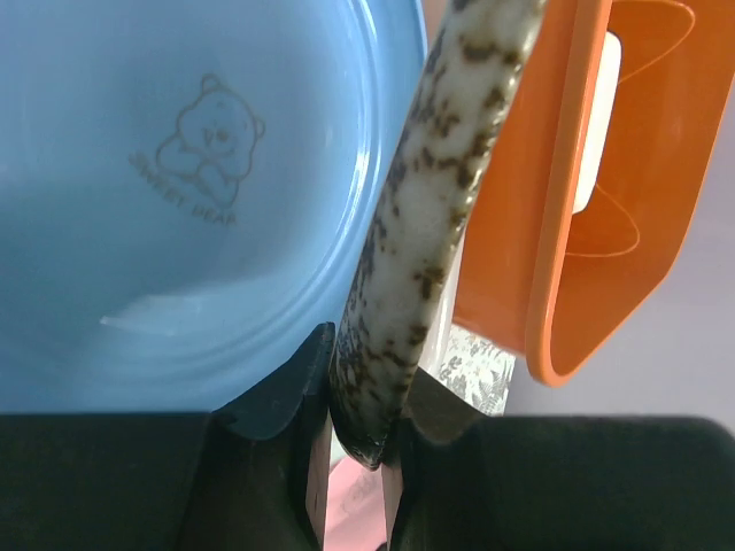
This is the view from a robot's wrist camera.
depth of the surface at <722, 154>
Tell me briefly.
Answer:
Looks like 0.515 m.
Depth reading at the surface at <309, 33>? Tell me briefly.
Answer:
Somewhere near 0.168 m.
the camera and the surface at <120, 324> less than 0.09 m apart?
Answer:
No.
What's the z-distance of the surface at <138, 279> from the camera? Tell me briefly.
Answer:
Maybe 0.142 m.
